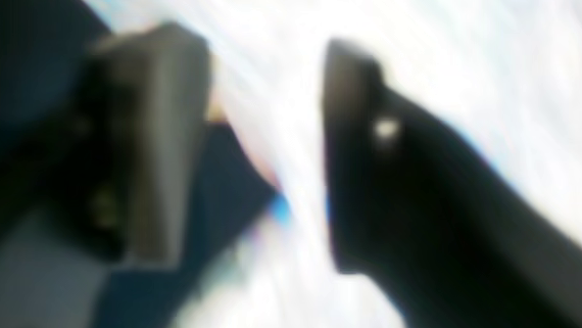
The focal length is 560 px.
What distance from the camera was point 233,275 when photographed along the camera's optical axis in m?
0.285

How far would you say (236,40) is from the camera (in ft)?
0.880

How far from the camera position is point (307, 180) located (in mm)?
291

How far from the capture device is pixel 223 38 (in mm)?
266

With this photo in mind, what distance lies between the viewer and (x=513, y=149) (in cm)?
33.1

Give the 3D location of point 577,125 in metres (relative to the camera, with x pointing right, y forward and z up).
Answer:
(0.168, 0.344, 0.024)

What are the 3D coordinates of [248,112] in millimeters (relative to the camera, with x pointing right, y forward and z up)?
(-21, 275, 26)

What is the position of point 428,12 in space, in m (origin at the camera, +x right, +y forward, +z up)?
(0.074, 0.302, 0.082)

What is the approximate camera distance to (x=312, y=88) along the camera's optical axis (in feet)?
0.932

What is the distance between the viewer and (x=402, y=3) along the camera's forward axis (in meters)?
0.297

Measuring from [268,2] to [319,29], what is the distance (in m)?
0.030

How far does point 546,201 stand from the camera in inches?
13.52

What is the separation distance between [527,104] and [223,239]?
18.9cm

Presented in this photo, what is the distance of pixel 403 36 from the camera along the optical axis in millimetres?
298

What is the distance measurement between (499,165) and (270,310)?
5.98 inches
